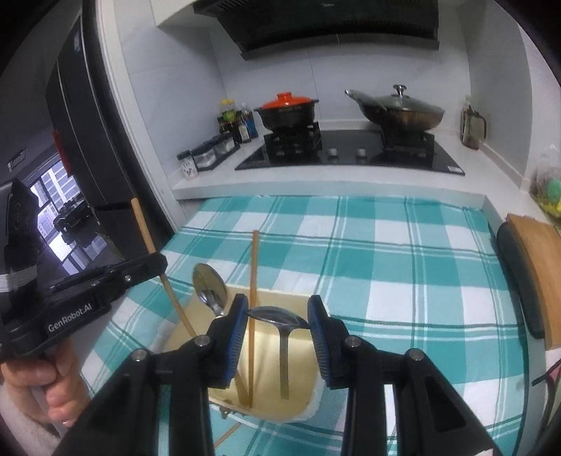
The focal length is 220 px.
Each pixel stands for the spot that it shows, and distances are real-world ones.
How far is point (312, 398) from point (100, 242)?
3077mm

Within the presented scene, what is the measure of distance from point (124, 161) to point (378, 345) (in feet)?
3.039

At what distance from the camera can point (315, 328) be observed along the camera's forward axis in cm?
10.1

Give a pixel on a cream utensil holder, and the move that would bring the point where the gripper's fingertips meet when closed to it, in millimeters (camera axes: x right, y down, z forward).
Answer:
(268, 367), offset (-13, 143, 143)

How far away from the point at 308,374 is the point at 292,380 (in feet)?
0.075

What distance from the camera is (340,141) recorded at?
72.0 centimetres

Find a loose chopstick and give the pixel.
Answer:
(228,433)

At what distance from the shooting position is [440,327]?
0.788ft

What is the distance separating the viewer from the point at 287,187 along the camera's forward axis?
0.580 meters

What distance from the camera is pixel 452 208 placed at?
41.1 cm

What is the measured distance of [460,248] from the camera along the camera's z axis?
1.080ft

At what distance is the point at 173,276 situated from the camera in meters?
0.461

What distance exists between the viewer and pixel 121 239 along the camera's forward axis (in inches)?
46.72

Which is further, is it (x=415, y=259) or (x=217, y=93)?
(x=217, y=93)

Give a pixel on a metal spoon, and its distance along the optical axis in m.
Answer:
[208, 286], 0.231 m

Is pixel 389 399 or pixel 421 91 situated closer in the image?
pixel 389 399

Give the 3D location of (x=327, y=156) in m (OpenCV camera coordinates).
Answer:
(0.161, -0.270, 0.628)

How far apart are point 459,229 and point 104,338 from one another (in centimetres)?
86.7

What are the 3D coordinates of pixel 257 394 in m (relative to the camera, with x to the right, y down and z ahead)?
(-0.026, 0.209, 0.243)
